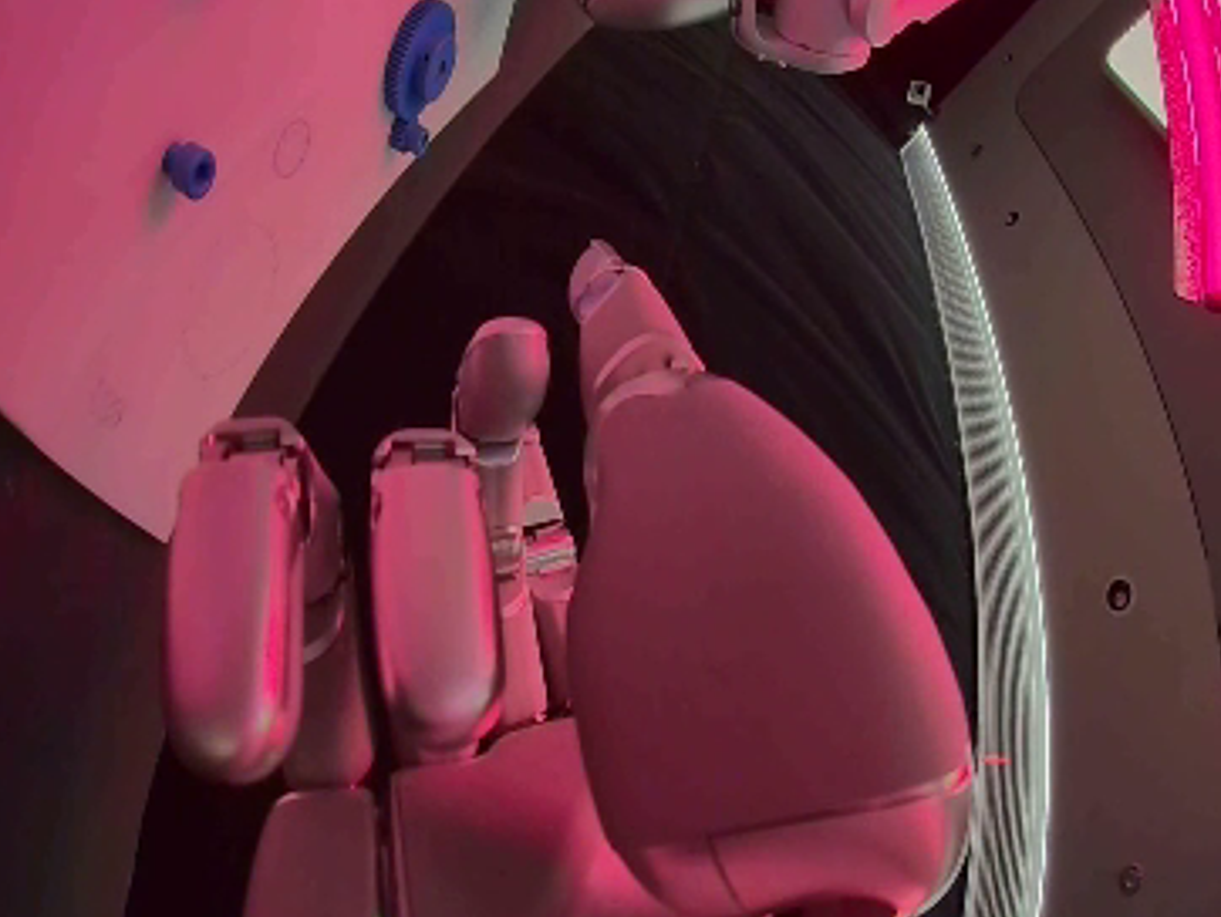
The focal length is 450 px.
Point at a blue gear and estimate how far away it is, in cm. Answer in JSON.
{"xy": [423, 58], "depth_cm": 19.6}
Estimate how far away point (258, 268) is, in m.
0.16
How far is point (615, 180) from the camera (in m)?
0.91
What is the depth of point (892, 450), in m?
1.12
